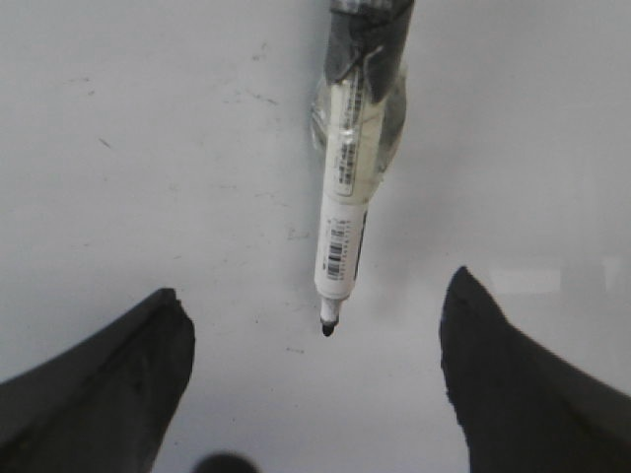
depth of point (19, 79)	156 mm.
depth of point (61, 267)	190 mm.
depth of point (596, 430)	65 mm.
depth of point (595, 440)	64 mm.
